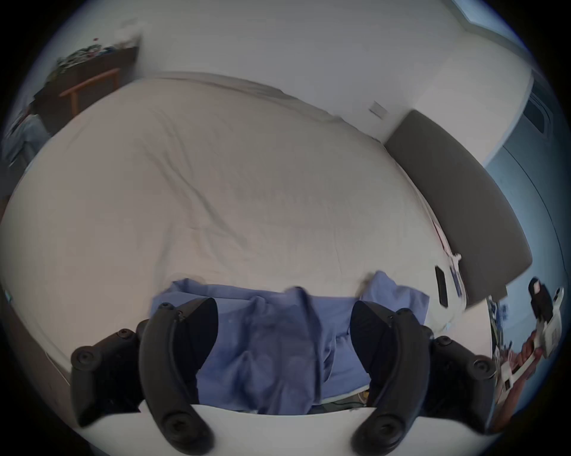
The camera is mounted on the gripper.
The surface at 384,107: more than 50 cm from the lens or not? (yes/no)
yes
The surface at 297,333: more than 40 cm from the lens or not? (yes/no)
no
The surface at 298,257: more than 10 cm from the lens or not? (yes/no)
yes
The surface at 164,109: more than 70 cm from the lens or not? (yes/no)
no
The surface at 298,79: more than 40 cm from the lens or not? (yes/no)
yes
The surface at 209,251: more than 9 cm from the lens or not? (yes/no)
yes
